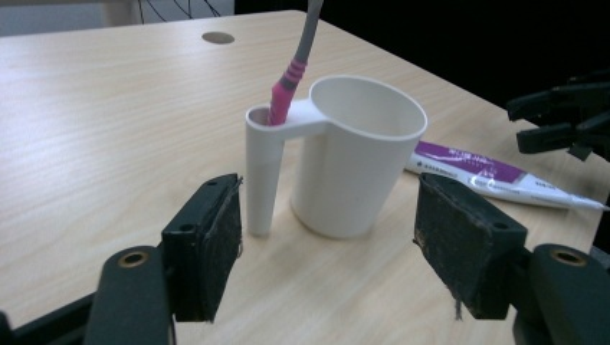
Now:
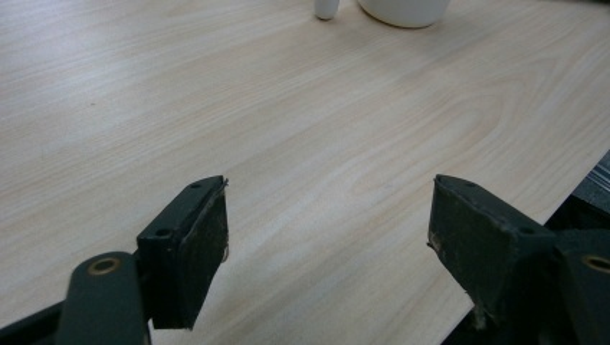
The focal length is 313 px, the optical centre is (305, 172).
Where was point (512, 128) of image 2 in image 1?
out of view
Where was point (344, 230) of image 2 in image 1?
out of view
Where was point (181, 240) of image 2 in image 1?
on the gripper
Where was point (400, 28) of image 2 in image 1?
[334, 236]
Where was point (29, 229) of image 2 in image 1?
out of view
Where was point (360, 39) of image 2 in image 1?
[293, 258]
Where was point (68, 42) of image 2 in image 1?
out of view
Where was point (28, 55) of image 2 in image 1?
out of view
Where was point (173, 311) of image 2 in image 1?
on the gripper
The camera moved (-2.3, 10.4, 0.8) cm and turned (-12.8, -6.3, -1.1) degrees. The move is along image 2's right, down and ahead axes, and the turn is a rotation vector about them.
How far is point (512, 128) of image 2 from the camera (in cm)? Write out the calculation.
Same point in image 1: out of view, so can't triangulate
Depth ≈ 18.3 cm
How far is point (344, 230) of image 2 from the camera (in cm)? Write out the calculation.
Same point in image 1: out of view, so can't triangulate
Depth ≈ 13.6 cm
